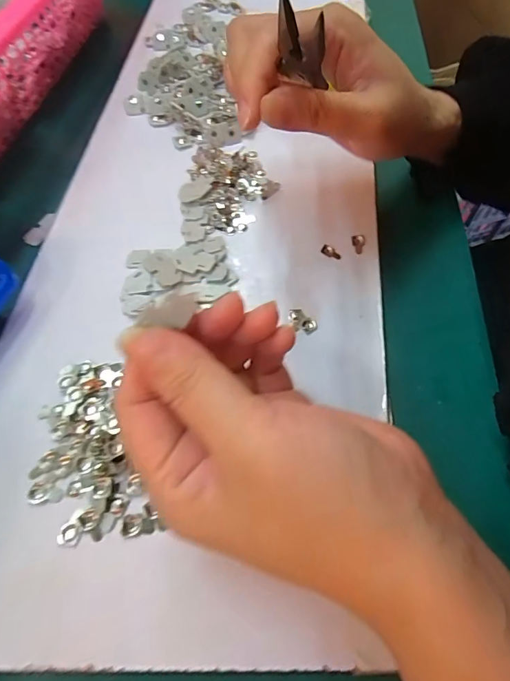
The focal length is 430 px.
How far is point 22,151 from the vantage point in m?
0.34

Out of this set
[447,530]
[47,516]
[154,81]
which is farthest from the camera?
[154,81]

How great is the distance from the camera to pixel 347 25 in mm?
170

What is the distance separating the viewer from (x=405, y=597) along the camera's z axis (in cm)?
14.0

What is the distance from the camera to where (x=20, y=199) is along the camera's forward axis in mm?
323

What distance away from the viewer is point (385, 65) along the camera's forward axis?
0.18m

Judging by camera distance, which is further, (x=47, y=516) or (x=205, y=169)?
(x=205, y=169)

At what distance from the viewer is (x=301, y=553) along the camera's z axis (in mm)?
142

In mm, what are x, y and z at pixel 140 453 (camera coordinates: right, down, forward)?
(-36, 35, 166)

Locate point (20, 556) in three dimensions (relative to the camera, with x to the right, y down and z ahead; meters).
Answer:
(-0.092, 0.083, 0.220)

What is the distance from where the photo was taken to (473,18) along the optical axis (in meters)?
0.69

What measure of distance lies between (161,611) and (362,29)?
0.880 feet

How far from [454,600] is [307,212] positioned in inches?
8.43

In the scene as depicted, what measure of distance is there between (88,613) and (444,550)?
14.6 centimetres

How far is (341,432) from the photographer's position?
14.7 centimetres

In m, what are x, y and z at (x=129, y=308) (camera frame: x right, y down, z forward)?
(-0.068, -0.023, 0.258)

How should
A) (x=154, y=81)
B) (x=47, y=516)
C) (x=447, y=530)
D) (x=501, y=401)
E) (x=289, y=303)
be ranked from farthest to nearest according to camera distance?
1. (x=154, y=81)
2. (x=289, y=303)
3. (x=47, y=516)
4. (x=501, y=401)
5. (x=447, y=530)

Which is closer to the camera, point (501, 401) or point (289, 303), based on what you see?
point (501, 401)

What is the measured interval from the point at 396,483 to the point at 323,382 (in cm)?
9.3

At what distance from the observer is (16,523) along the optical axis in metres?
0.23

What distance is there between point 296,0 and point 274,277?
0.31 meters

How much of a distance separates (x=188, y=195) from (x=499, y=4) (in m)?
0.88

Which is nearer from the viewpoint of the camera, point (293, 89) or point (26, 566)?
point (293, 89)
